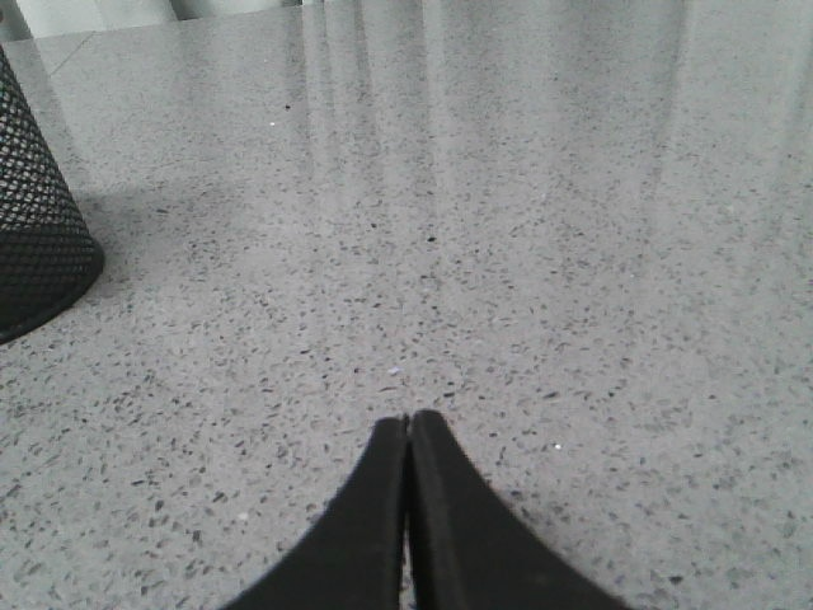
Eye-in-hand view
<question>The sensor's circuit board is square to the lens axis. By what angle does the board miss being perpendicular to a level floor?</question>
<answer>38 degrees.</answer>
